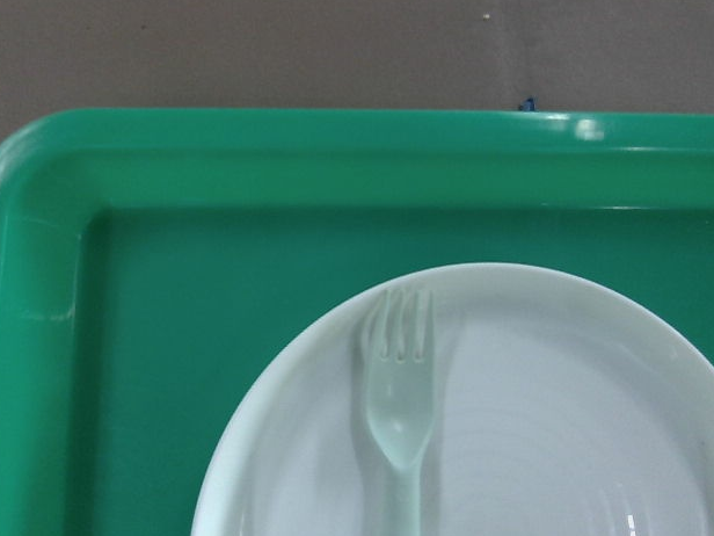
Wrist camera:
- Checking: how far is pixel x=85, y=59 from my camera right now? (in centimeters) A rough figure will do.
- It's 20 cm away.
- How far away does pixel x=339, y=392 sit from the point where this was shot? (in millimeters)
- It's roughly 179 mm from the lens.
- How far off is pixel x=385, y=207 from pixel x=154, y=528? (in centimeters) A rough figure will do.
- Roughly 13 cm.
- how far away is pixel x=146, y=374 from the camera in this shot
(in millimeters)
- I'd say 184 mm.
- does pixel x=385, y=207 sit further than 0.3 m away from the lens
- Nope
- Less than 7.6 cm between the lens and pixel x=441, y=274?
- Nope
